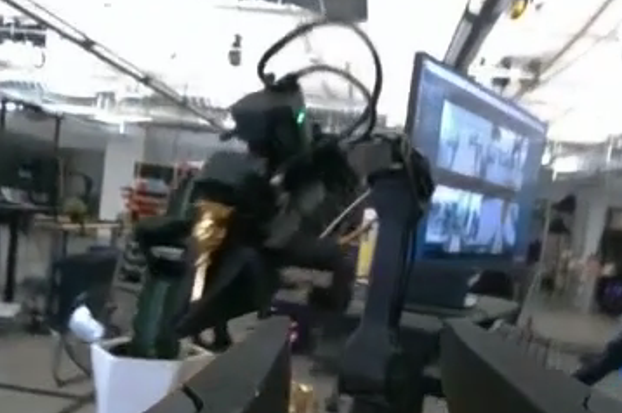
[INFO] gripper advance to level with the gold candlestick located at (214, 212): 30 centimetres.
[INFO] TCP lateral offset to the gold candlestick located at (214, 212): Left 9 centimetres.
